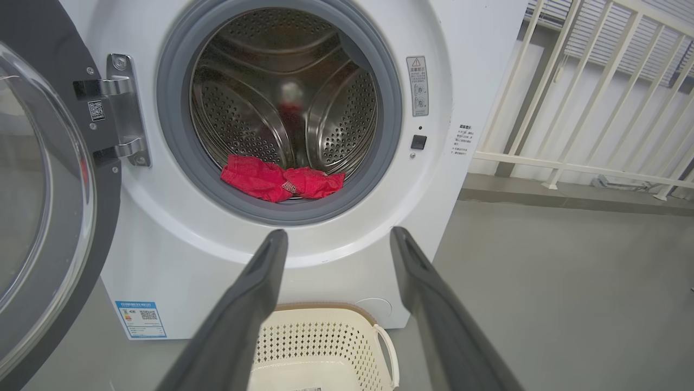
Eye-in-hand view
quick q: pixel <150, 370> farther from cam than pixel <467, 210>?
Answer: No.
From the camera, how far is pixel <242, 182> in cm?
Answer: ~44.9cm.
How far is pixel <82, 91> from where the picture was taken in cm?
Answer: ~25.8cm.
